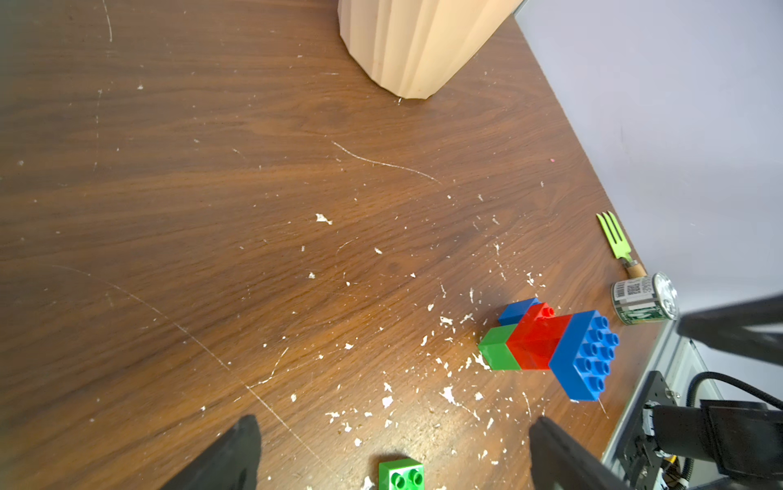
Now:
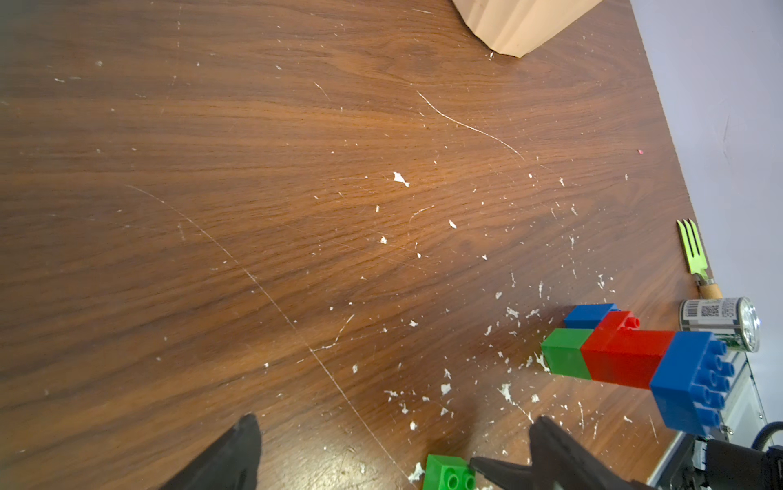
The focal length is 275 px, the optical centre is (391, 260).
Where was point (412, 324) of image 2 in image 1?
[348, 346]
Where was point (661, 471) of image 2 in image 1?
[615, 443]
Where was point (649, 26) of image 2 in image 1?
[542, 57]
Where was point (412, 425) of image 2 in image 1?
[357, 441]
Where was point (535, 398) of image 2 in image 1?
[478, 396]
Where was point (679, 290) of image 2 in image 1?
[608, 274]
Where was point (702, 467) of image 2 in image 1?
[652, 433]
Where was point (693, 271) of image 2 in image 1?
[618, 256]
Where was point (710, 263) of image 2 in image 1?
[632, 247]
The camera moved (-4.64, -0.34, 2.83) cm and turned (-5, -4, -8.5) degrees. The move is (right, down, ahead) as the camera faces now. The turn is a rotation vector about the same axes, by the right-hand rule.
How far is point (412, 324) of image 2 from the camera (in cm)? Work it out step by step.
Match in image 1: (348, 346)
Lens distortion: small
Corrected for the turn = (348, 346) rotated by (5, 4, 8.5) degrees = (358, 314)
Disparity in x = 358 - 412 = -54 px
Pixels from centre = 358 - 391 = -33 px
Depth = (focal length * move right - pixels from centre * move ahead) / disparity = (275 * (-4.64) - (-33) * 2.83) / (-54) = (-1276 - (-93.39)) / (-54) = -1182.61 / (-54) = 21.9 cm
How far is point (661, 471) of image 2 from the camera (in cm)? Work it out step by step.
Match in image 1: (615, 443)
Lens distortion: small, but non-square pixels can throw off triangulation
Depth by eye: about 35.4 cm
